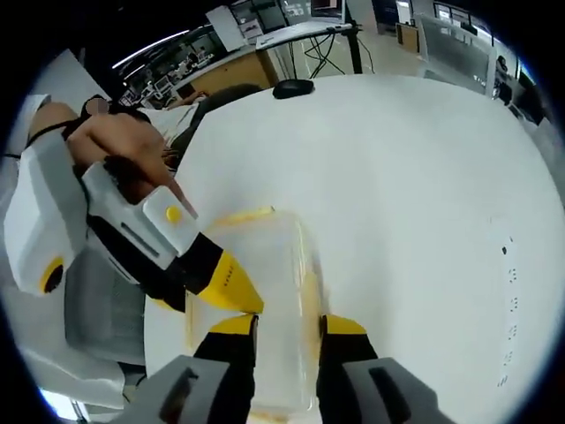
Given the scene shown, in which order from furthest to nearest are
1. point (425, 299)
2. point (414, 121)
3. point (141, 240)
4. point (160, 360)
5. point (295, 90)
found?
point (295, 90) → point (414, 121) → point (160, 360) → point (425, 299) → point (141, 240)

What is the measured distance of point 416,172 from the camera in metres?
0.20

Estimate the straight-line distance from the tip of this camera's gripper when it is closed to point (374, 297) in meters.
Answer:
0.09

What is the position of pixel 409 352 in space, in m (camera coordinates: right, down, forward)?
(0.131, 0.134, 0.126)

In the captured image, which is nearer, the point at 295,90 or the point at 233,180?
the point at 233,180

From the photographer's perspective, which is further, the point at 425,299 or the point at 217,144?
the point at 217,144

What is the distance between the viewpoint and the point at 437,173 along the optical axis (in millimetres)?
192

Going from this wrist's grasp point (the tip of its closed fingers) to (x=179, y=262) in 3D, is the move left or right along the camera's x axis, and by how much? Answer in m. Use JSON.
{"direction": "left", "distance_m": 0.063}

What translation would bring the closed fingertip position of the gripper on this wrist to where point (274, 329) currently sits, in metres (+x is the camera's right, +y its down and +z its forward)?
(-0.022, 0.058, 0.053)

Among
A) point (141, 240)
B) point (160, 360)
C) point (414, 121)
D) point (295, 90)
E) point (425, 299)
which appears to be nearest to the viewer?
point (141, 240)

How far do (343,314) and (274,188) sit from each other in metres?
0.19

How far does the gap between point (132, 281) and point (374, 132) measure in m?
0.37

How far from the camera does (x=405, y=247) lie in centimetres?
17.5

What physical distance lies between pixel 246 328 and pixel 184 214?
0.07 meters

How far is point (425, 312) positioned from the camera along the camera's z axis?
0.14 meters

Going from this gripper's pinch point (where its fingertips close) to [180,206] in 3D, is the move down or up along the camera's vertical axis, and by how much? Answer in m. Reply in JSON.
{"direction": "up", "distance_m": 0.064}

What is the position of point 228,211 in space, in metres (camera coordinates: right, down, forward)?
(-0.083, -0.021, 0.270)

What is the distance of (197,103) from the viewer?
0.71m

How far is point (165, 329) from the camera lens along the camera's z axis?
0.22 metres

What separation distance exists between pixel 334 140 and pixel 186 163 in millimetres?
324

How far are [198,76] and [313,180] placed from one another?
187.9cm

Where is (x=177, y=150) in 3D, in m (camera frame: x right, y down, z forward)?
(-0.426, -0.298, 0.610)

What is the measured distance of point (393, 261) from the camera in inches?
6.85

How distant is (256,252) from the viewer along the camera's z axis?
0.23 m

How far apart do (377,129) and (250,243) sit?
0.27 m

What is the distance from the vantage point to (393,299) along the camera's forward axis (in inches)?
6.22

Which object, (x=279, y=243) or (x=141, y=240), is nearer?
(x=141, y=240)
